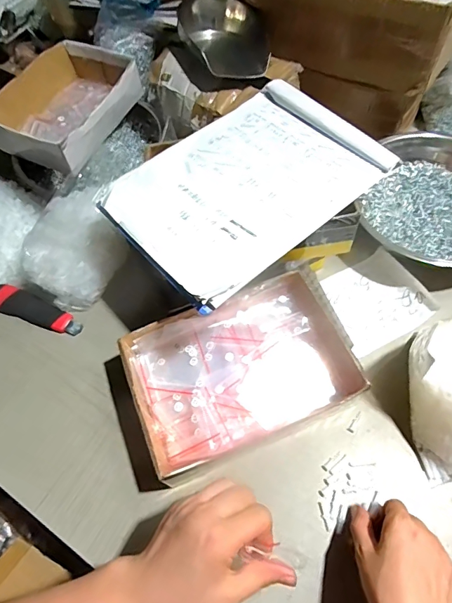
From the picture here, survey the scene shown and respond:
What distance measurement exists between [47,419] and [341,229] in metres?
0.442

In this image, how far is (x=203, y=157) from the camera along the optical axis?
51.4 centimetres

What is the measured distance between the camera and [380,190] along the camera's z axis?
2.100 feet

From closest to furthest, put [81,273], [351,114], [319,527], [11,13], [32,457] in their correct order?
1. [319,527]
2. [32,457]
3. [81,273]
4. [351,114]
5. [11,13]

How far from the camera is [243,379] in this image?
0.486m

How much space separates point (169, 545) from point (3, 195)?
0.609 meters

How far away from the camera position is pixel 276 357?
0.506m

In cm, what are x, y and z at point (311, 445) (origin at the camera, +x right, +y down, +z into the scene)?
(10.3, 17.3, 49.0)

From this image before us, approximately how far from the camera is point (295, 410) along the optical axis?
48.0 cm

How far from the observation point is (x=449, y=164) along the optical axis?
60.1 cm

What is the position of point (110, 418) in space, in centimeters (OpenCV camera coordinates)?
(-14.6, 14.8, 51.4)

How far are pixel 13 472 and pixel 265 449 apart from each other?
1.013 ft

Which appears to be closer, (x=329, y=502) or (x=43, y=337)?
(x=329, y=502)

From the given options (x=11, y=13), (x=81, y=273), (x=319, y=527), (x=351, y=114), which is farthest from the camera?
(x=11, y=13)

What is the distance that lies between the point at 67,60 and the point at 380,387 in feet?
2.501

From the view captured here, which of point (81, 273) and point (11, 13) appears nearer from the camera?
point (81, 273)

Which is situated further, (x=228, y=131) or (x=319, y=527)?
(x=228, y=131)

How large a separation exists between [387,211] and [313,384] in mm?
304

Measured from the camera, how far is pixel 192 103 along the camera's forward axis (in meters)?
0.604

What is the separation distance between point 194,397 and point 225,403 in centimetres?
3.7

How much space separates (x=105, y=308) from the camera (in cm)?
59.9

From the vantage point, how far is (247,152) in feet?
1.686

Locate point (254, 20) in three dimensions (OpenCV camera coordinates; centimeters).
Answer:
(4.4, -43.3, 62.7)
